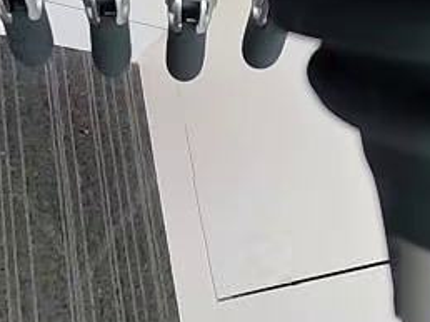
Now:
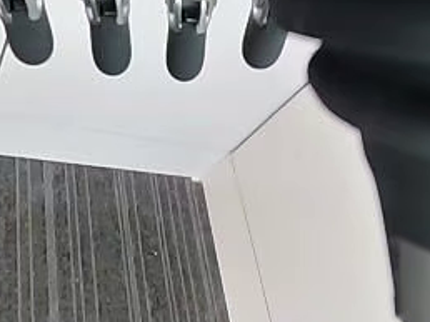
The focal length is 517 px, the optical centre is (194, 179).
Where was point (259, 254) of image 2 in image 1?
[189, 133]
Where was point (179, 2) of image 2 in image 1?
on the gripper
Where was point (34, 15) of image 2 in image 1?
on the gripper
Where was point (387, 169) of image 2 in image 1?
on the gripper
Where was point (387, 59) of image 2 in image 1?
on the gripper
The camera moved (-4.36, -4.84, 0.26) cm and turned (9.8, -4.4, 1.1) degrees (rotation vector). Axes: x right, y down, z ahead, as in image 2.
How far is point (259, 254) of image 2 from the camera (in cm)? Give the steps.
Match in image 1: (189, 133)
Lens distortion: small
With the camera's turn undone = (189, 133) rotated by (-9.8, 4.4, -1.1) degrees = (229, 221)
Shift in y = 221 − 254 = -33 px
Pixels from centre = 221 − 179 = 42 px
Depth = (focal length × move down − pixels from centre × move ahead) ÷ shift = (517 × (-4.84) − 42 × 0.26) ÷ (-33) = (-2502.28 − 10.92) ÷ (-33) = -2513.2 ÷ (-33) = 76.2 cm
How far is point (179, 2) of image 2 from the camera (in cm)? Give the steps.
Match in image 1: it moves with the camera, so can't triangulate
Depth by eye ≈ 15.6 cm
